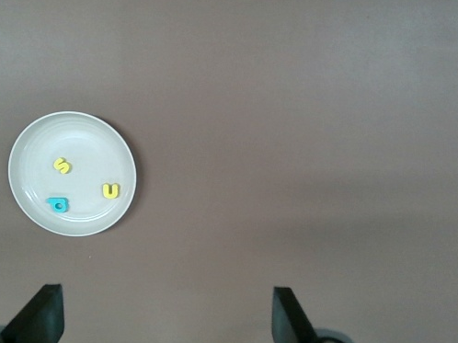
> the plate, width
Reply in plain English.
Close to 197 mm.
